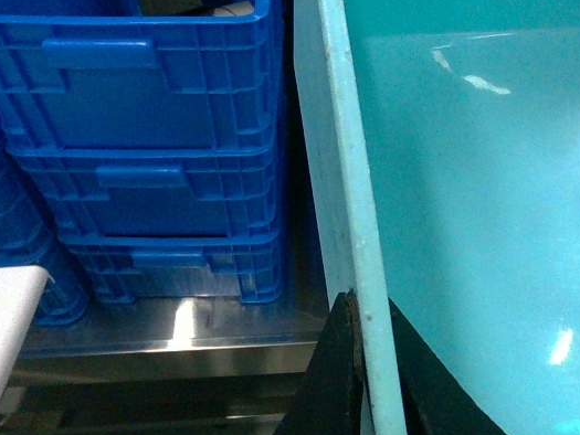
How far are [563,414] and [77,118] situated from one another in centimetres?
52.7

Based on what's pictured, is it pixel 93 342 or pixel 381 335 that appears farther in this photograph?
pixel 93 342

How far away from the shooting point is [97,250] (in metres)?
0.677

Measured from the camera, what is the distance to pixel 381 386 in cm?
7.1

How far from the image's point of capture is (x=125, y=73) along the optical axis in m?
0.466

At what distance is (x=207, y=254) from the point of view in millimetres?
669

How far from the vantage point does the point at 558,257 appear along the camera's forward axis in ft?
0.544

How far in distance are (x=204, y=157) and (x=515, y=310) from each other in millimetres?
435

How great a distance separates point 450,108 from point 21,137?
526mm

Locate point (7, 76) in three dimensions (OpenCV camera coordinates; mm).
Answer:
(-293, -147, 485)

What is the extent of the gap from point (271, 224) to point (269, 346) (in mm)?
194

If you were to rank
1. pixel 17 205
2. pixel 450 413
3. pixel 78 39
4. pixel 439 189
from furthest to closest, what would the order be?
pixel 17 205
pixel 78 39
pixel 439 189
pixel 450 413

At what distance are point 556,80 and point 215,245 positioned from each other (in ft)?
1.730

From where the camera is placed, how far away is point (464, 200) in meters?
0.170

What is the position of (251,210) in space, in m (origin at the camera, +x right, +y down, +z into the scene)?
(-0.051, -0.010, 0.607)

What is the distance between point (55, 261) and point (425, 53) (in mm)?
657

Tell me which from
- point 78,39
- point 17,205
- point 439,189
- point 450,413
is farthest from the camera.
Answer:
point 17,205

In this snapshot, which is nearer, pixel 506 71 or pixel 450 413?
pixel 450 413

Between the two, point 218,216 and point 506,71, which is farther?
point 218,216

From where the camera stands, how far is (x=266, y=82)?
0.489 m

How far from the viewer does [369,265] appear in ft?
0.245

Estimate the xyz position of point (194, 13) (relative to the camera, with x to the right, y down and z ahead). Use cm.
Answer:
(-14.8, -32.0, 70.7)

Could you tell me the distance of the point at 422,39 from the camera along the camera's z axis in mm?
183
